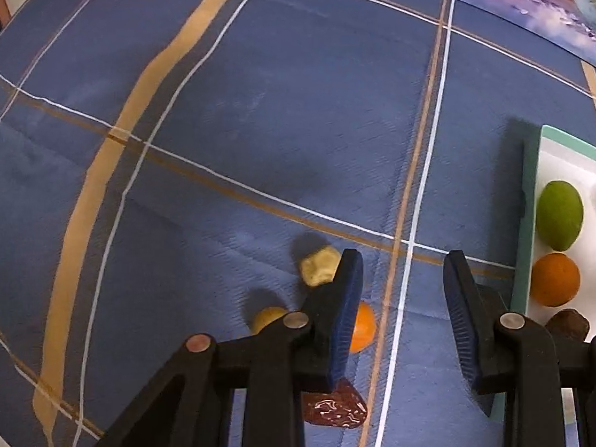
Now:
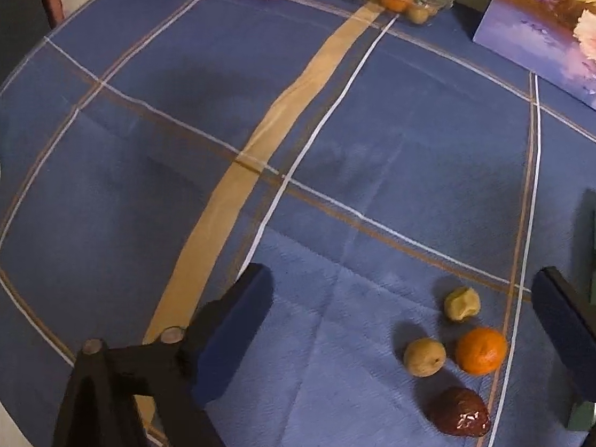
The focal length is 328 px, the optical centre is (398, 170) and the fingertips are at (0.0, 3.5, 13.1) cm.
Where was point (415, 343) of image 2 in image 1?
[263, 312]
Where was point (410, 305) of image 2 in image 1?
[264, 268]
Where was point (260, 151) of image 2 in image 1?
[127, 120]
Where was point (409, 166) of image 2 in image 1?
[274, 112]
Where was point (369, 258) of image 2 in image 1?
[219, 218]
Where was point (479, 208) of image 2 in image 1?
[357, 150]
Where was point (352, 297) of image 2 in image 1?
[199, 262]
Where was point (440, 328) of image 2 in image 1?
[299, 295]
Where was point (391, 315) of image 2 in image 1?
[242, 281]
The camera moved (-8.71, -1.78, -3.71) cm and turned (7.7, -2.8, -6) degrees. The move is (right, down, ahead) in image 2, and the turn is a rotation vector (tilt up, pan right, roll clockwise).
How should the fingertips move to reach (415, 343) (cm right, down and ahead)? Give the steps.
Same point in image 1: (263, 312)
Lens distortion: too large to triangulate
Depth ≈ 18.3 cm
Right of the camera ≈ 1.0 cm
Down from the camera ≈ 10.7 cm
Offset = (right, down, depth) - fingertips = (1.0, 10.7, 18.3) - (0.0, 3.5, 13.1) = (1.0, 7.2, 5.2) cm
If I closed now, would that point be between the fingertips? no
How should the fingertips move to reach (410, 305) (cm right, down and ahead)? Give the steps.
Same point in image 1: (264, 268)
Lens distortion: too large to triangulate
Depth ≈ 21.0 cm
Right of the camera ≈ 0.8 cm
Down from the camera ≈ 9.1 cm
Offset = (right, down, depth) - fingertips = (0.8, 9.1, 21.0) - (0.0, 3.5, 13.1) = (0.8, 5.6, 7.9) cm
If I closed now, would that point be between the fingertips? no
